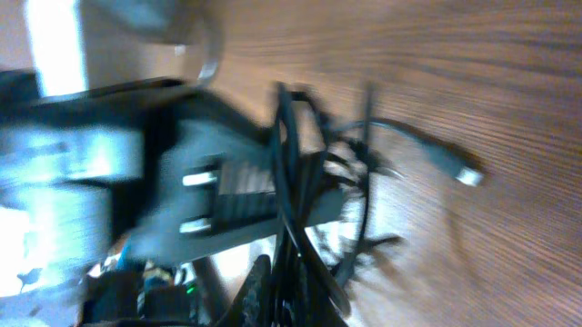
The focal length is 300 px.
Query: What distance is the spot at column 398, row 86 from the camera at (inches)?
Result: 8.1 inches
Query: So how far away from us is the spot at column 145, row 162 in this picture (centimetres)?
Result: 9.3 centimetres
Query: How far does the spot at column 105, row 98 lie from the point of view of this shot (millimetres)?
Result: 90 millimetres
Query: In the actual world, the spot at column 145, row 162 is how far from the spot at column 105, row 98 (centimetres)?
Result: 2.3 centimetres
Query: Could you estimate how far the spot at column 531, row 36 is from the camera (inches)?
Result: 5.6 inches
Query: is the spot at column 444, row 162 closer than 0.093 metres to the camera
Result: nope
